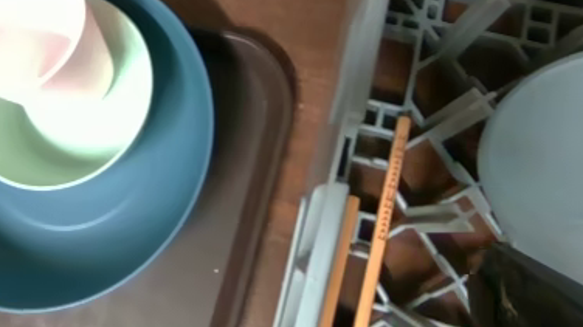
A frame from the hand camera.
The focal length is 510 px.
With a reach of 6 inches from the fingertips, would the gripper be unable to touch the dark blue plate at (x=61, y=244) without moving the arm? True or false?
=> true
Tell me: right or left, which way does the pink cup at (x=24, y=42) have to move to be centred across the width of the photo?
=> right
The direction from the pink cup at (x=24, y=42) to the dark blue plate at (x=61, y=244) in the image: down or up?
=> down
